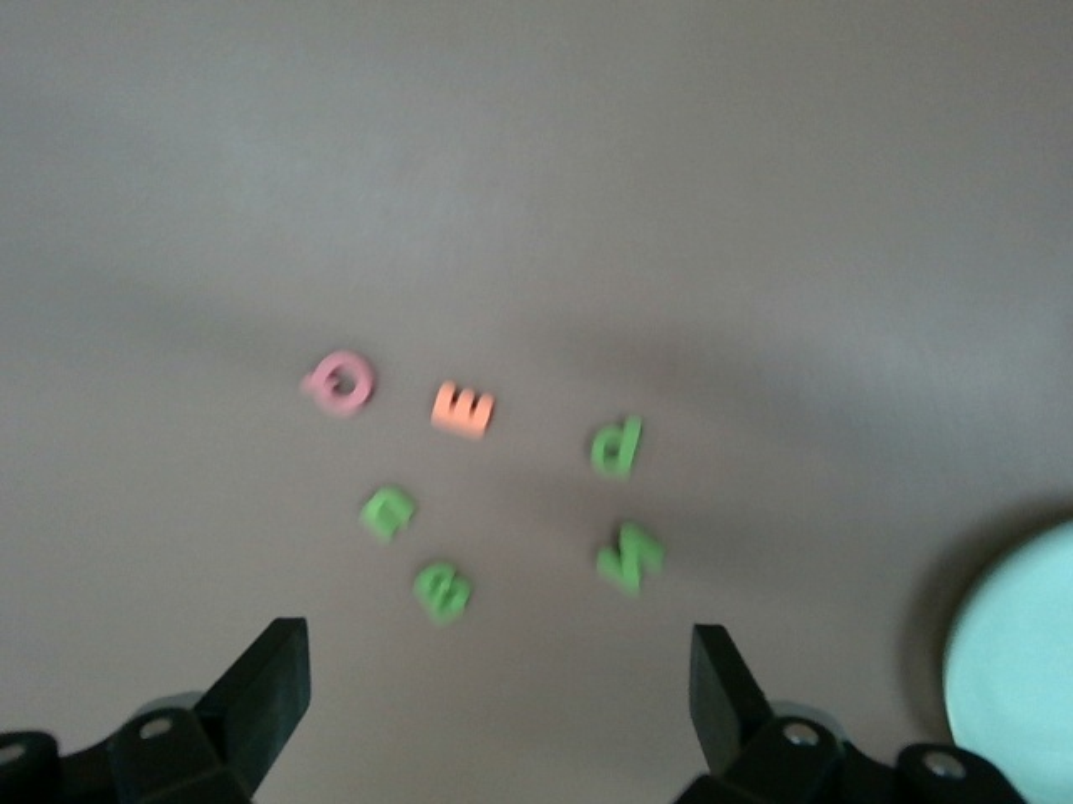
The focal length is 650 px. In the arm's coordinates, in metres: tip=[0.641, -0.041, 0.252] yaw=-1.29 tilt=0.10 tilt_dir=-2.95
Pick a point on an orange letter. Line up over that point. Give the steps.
Orange letter: pixel (463, 414)
Spot straight below the gripper: (527, 444)
Gap right in the image ≈ -0.036 m
Gap up in the image ≈ 0.019 m
Image right, in the arm's axes = (cos(yaw), sin(yaw)) = (cos(-1.29), sin(-1.29)) = (0.277, -0.961)
Image up, in the arm's axes = (-sin(yaw), cos(yaw)) = (0.961, 0.277)
Move = gap right × image right + gap up × image up = -0.036 × (0.277, -0.961) + 0.019 × (0.961, 0.277) = (0.008, 0.040) m
New position = tip + move = (0.641, -0.041) + (0.008, 0.040) = (0.649, -0.001) m
Length of the move = √(0.008² + 0.040²) = 0.041 m
Lined up before the move (within 0.02 m)? 0.041 ≥ 0.02, so no
